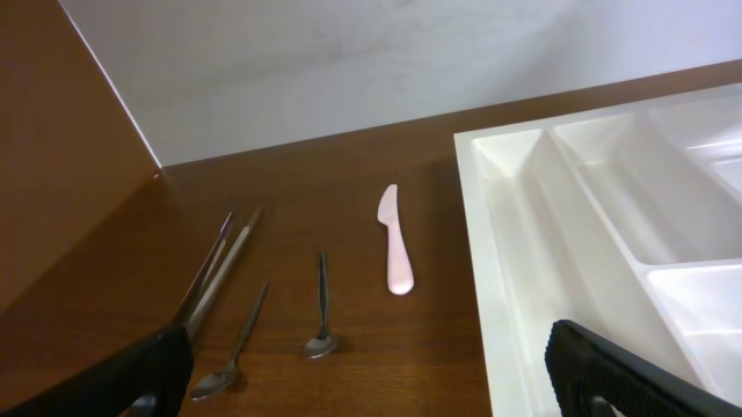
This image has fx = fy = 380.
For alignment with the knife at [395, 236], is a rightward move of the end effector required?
yes
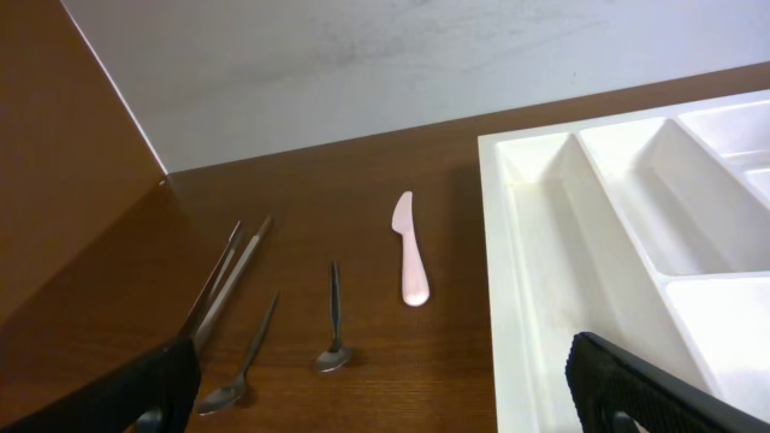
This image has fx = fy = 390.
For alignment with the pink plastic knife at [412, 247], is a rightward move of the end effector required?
yes
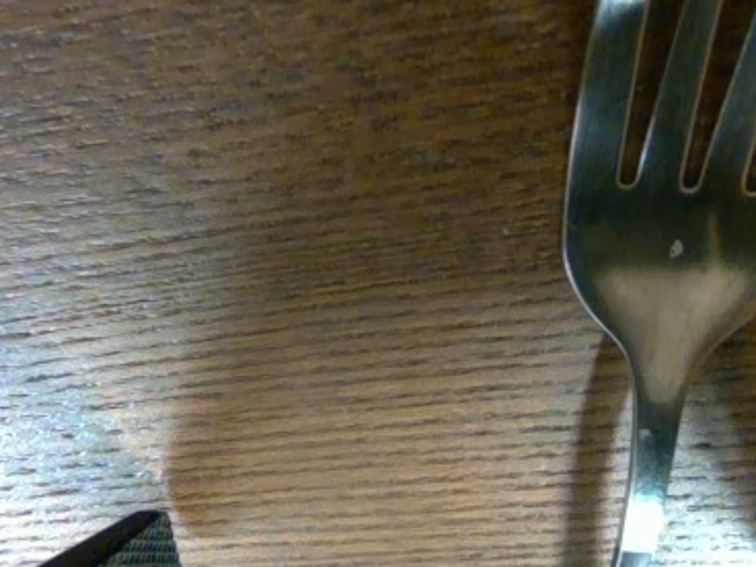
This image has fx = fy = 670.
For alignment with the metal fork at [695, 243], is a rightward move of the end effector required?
yes
